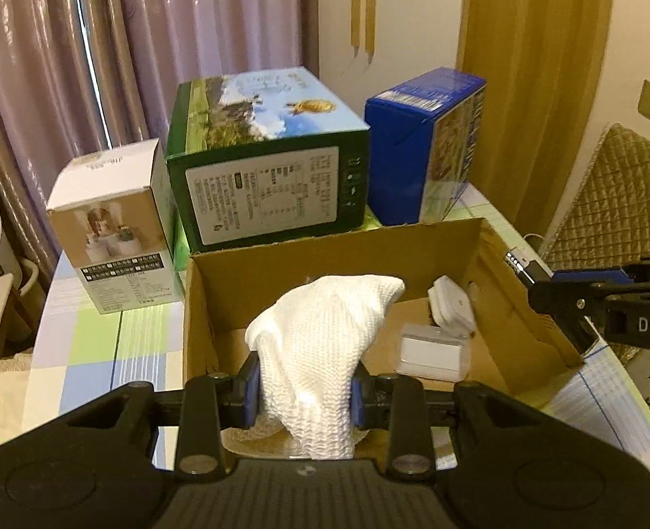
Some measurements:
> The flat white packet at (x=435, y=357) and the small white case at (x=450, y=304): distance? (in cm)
6.6 centimeters
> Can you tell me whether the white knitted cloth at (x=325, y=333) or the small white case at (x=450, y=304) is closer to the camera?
The white knitted cloth
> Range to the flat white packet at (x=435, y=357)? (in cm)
41.3 centimeters
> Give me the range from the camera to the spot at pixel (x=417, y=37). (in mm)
648 millimeters
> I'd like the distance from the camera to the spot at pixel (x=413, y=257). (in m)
0.417 meters
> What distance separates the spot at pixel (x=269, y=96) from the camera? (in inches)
16.3 inches
